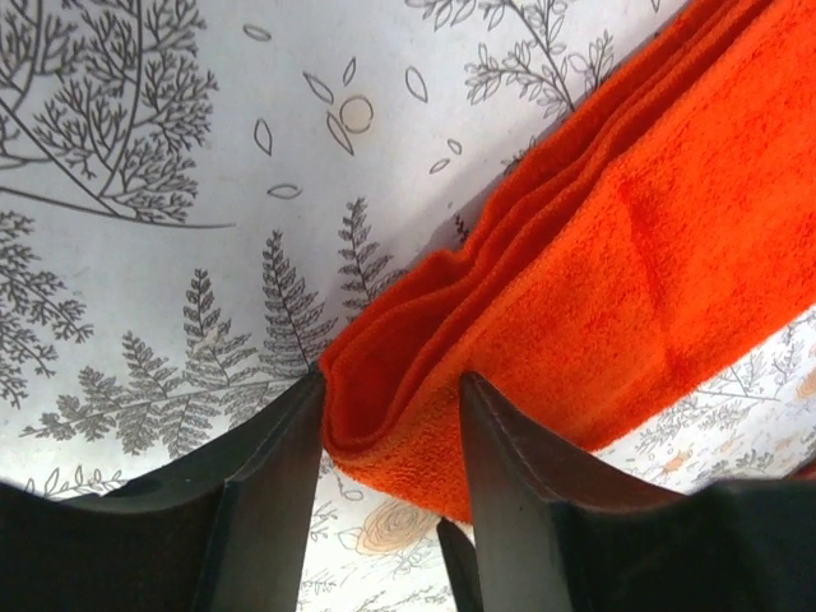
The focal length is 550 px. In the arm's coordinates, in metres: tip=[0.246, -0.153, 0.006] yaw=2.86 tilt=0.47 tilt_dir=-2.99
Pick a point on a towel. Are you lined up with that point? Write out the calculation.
Towel: pixel (733, 177)
Going straight down, the gripper lands at: (390, 383)
Error right in the picture: about 0.105 m
Error up in the picture: about 0.042 m
Picture right, in the arm's axes = (cos(yaw), sin(yaw)) = (cos(2.86), sin(2.86)) = (-0.961, 0.278)
Picture up, in the arm's axes = (-sin(yaw), cos(yaw)) = (-0.278, -0.961)
Move = error right * picture right + error up * picture up = 0.105 * (-0.961, 0.278) + 0.042 * (-0.278, -0.961) = (-0.113, -0.011) m
New position = tip + move = (0.246, -0.153) + (-0.113, -0.011) = (0.133, -0.164) m
Distance to move = sqrt((-0.113)^2 + (-0.011)^2) = 0.114 m
Lined up (within 0.02 m)? 0.114 >= 0.02, so no
